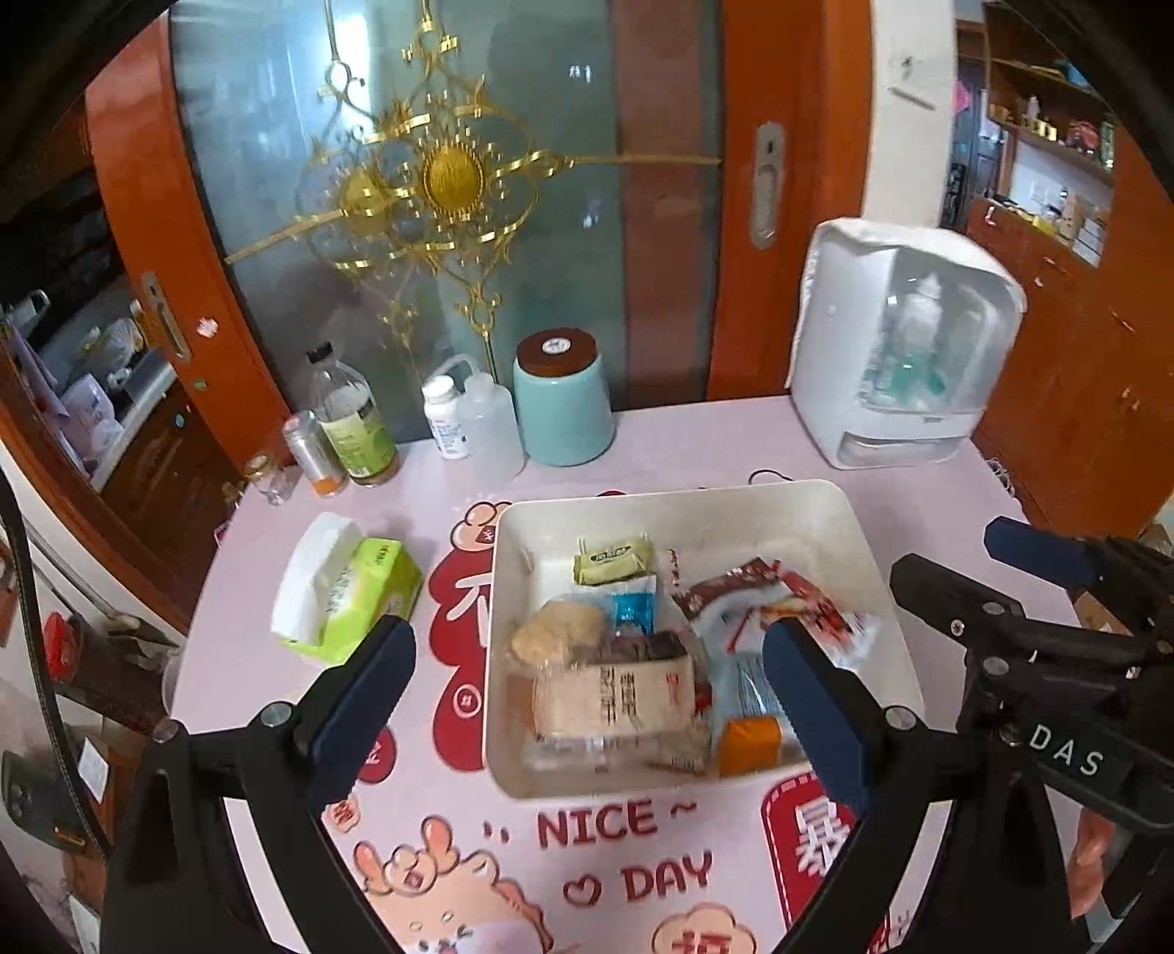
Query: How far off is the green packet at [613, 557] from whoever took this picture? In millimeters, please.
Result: 399
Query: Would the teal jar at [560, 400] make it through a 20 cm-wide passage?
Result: Yep
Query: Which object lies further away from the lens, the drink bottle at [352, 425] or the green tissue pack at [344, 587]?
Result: drink bottle
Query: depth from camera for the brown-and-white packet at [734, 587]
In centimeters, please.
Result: 32.3
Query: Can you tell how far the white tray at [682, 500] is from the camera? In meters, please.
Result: 0.389
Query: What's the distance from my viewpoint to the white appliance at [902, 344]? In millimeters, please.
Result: 382
